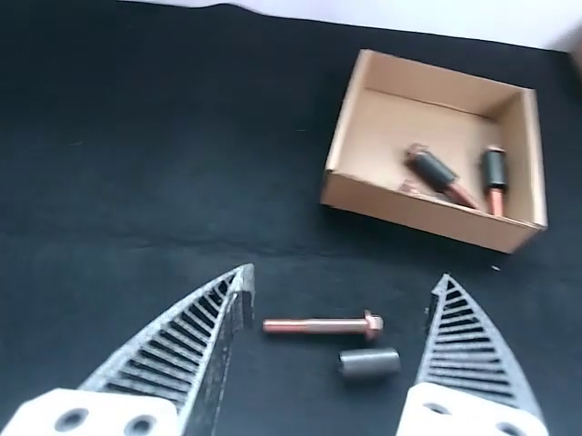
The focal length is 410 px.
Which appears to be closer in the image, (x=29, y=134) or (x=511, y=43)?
(x=29, y=134)

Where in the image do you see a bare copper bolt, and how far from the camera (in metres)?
(318, 323), 0.259 metres

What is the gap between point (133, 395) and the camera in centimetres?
8.1

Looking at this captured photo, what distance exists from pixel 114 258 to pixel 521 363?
0.275m

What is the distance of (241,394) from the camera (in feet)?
0.780

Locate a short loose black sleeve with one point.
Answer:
(370, 364)

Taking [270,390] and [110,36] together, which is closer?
[270,390]

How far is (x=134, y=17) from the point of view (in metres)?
0.388

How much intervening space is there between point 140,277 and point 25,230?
0.291 ft

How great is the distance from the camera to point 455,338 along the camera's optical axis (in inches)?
3.66

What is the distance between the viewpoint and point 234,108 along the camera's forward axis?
0.366 meters

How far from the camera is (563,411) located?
252mm

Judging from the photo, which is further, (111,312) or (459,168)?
(459,168)

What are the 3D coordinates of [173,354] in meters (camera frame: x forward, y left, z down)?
(0.091, 0.024, 0.031)

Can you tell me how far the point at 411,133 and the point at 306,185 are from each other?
10.3 centimetres

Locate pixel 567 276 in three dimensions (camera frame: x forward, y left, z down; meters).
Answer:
(0.305, -0.210, 0.047)

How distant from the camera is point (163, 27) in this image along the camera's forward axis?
38.7 centimetres

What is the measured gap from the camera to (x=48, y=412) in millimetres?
72

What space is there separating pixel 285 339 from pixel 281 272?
4.6 cm
